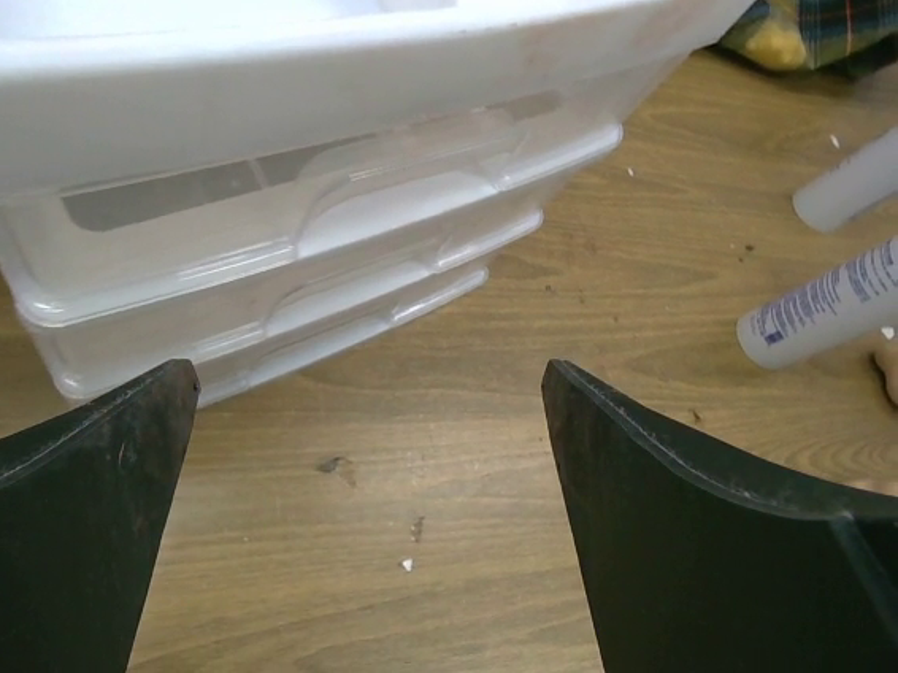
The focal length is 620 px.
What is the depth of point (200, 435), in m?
0.292
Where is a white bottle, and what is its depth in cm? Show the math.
Position in the image: (854, 300)
Opposite edges: (814, 281), (845, 340)
Span in the image = sqrt((845 - 814)^2 + (340 - 281)^2) = 67 px
Physical span ≈ 4.0 cm
Depth = focal length * physical span / span in the image = 620 * 4.0 / 67 = 37.0 cm
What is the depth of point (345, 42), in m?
0.115
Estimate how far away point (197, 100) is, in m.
0.109
